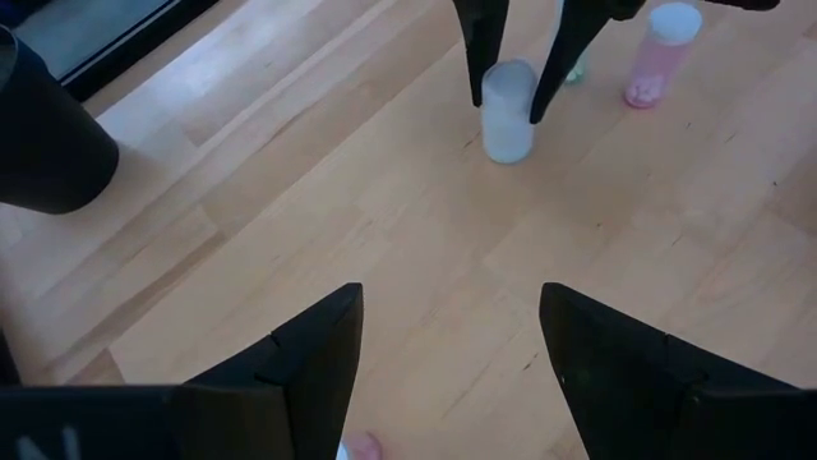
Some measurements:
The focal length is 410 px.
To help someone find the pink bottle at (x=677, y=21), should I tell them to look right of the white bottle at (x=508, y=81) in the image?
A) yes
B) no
A) yes
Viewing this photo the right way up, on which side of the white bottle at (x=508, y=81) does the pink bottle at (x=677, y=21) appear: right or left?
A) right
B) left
A) right
